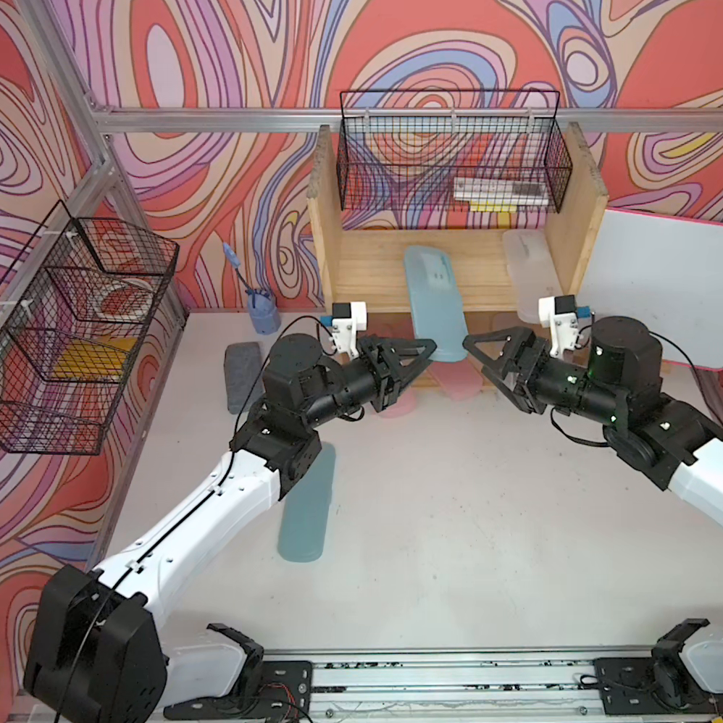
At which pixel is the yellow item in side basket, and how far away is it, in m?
(103, 357), 0.726 m
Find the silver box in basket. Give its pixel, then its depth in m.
(482, 193), 0.833 m
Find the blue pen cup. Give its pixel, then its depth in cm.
(264, 306), 112.7 cm
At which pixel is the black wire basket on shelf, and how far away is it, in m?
(453, 149), 0.982 m
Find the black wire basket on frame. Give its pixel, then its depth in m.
(42, 369), 0.751 m
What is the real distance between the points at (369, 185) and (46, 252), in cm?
55.6
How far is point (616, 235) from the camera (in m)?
1.010
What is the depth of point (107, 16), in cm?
80.2
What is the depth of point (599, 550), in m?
0.886
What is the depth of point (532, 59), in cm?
87.1
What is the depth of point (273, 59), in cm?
86.2
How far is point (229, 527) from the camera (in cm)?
50.5
